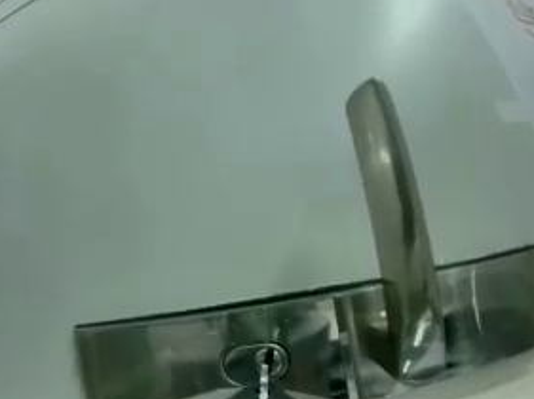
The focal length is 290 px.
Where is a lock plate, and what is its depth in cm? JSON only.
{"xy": [151, 354], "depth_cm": 17.1}
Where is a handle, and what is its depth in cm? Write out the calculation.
Pixel: (386, 213)
Edge pixels: (373, 232), (427, 224)
Apparent size = sqrt((427 - 373)^2 + (232 - 224)^2) = 55 px
Actual size ≈ 2.3 cm
Depth = focal length * actual size / apparent size = 290 * 2.3 / 55 = 12.1 cm
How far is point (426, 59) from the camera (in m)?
0.192
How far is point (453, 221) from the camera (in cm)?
17.1
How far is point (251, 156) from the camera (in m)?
0.192
